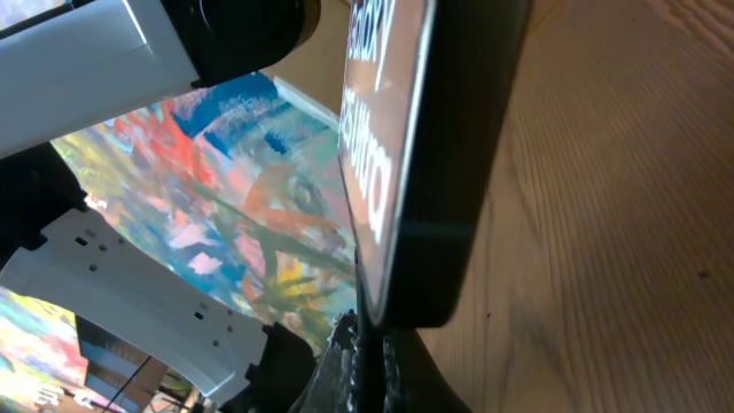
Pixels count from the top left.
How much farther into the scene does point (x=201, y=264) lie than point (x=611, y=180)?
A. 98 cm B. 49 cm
A
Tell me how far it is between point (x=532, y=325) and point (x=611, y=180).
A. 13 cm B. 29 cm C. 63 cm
A
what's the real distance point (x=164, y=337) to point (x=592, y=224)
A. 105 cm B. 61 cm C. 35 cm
C
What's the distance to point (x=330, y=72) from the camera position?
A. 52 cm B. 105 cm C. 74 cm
C
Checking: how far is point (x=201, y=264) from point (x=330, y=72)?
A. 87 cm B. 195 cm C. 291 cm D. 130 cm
A
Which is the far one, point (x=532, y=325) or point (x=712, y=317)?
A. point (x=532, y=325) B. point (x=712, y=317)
A
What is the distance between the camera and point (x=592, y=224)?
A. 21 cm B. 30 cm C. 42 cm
B
